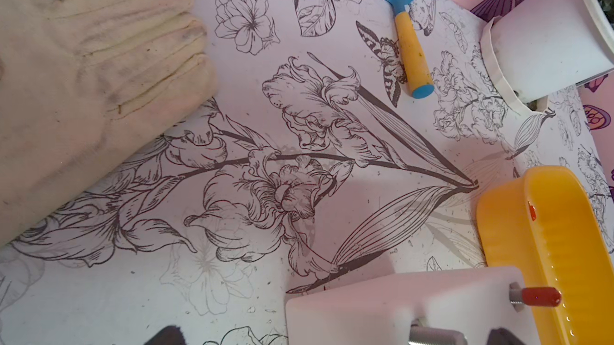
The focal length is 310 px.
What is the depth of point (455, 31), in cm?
46.3
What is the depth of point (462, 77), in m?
0.436
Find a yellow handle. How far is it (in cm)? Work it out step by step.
Position in the image: (409, 44)
Edge pixels: (404, 11), (422, 97)
Apparent size = √((422 − 404)² + (97 − 11)²) = 88 px
Physical size ≈ 10.6 cm
Depth = focal length × physical size ÷ apparent size = 310 × 10.6 ÷ 88 = 37.3 cm
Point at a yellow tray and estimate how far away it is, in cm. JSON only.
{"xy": [554, 245], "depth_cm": 41.2}
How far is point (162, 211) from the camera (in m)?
0.190
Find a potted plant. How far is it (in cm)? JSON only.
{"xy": [576, 31], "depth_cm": 38.8}
